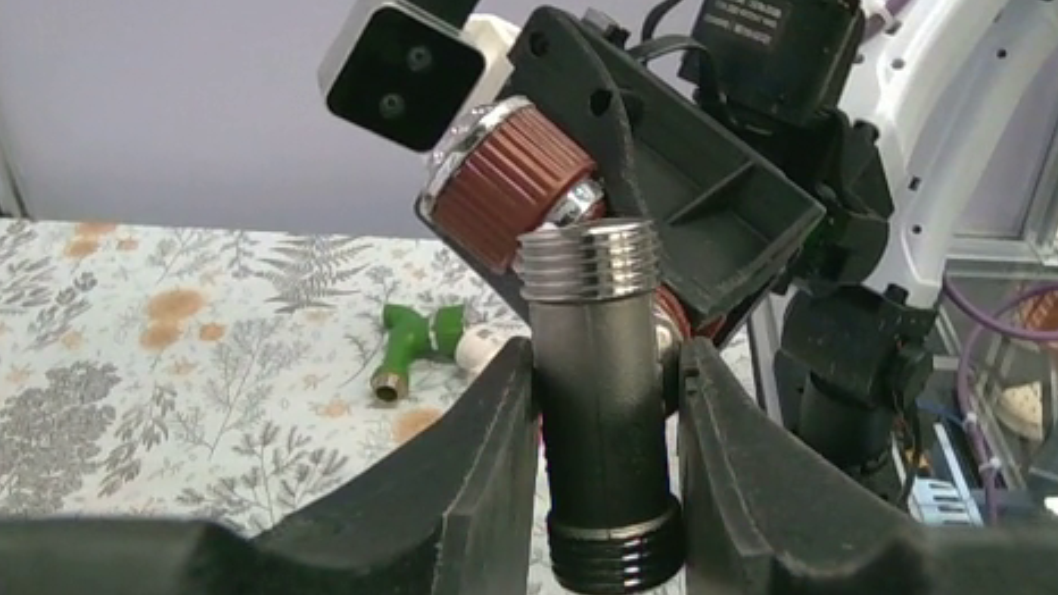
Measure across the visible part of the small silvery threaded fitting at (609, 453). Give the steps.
Real span ≈ 5.1 cm
Edge pixels: (585, 224), (625, 594)
Span in pixels = √((625 - 585)² + (594 - 224)²) = 372 px
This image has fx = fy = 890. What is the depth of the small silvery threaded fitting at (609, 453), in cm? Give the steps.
Depth = focal length × real span / span in pixels = 890 × 5.1 / 372 = 12.2 cm
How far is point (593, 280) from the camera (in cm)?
12.1
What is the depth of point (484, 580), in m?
0.081
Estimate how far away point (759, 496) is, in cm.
8.2
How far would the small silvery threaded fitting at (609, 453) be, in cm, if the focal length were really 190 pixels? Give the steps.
Depth = focal length × real span / span in pixels = 190 × 5.1 / 372 = 2.6 cm
